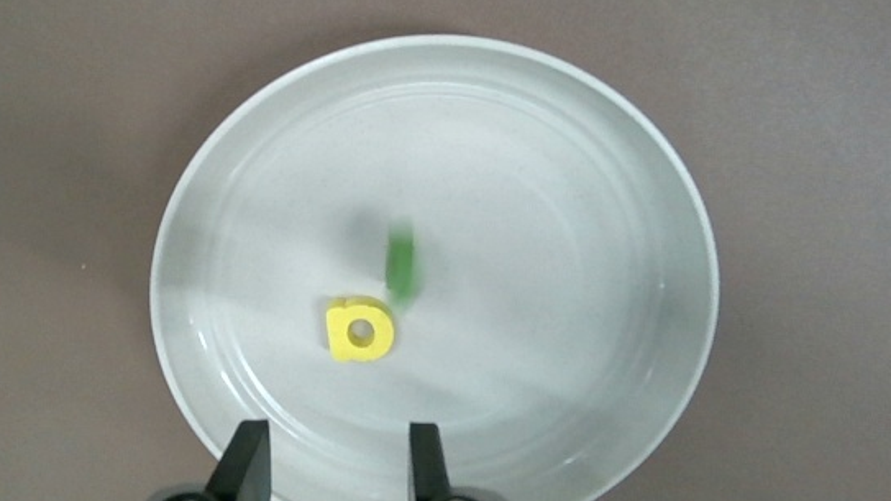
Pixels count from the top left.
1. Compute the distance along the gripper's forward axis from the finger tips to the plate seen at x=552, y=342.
0.085 m
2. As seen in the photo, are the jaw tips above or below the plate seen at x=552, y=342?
below
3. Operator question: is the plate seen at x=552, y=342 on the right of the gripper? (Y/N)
Y
